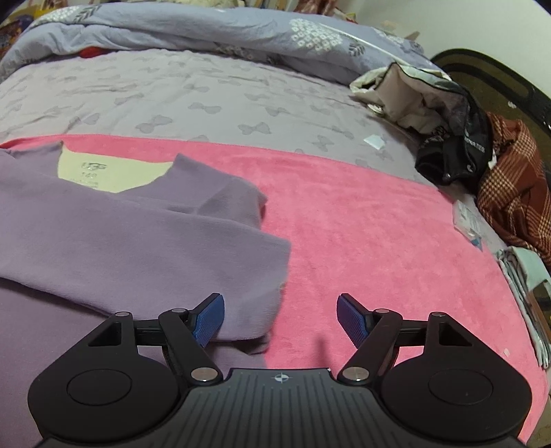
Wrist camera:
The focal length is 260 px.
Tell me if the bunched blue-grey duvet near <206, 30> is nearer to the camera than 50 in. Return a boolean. True
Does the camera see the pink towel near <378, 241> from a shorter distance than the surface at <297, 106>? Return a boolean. True
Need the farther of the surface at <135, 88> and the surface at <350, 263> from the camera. surface at <135, 88>
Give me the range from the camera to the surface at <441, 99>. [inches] 16.9
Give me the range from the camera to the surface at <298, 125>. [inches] 17.2
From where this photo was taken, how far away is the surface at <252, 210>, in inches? 9.1
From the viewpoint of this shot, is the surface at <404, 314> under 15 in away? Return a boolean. True
